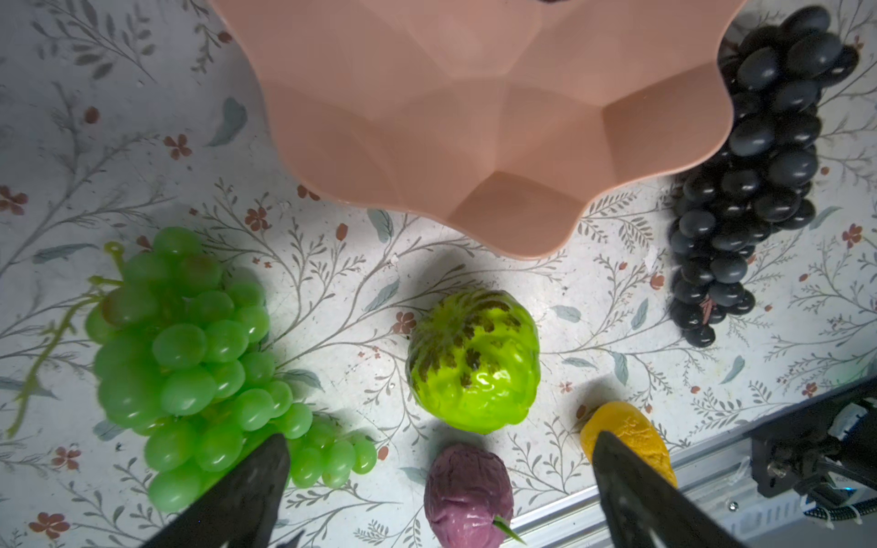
finger-to-lime fruit seen at (474, 361) gap: 50 mm
